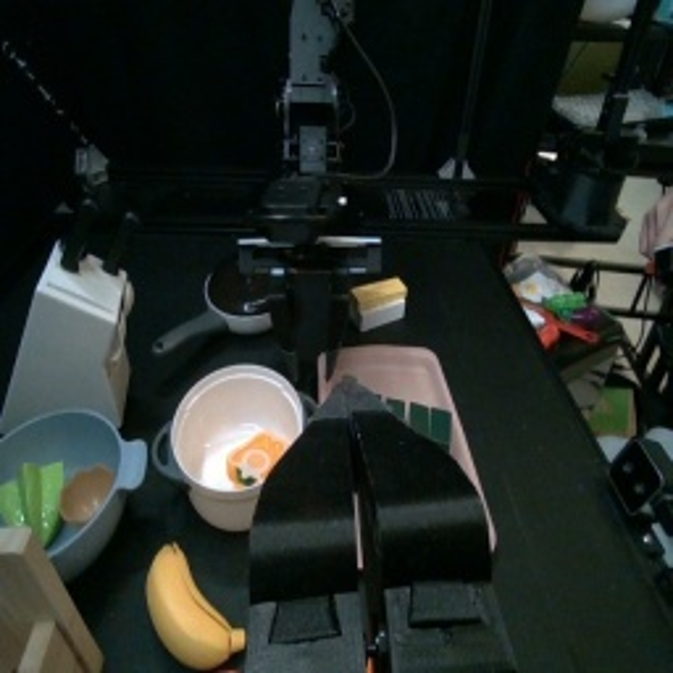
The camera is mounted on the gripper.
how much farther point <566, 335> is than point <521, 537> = 494 millimeters
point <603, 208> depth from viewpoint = 702 millimeters
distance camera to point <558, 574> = 351 millimeters
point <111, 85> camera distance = 711 millimeters
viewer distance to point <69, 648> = 248 millimeters
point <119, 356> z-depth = 375 millimeters
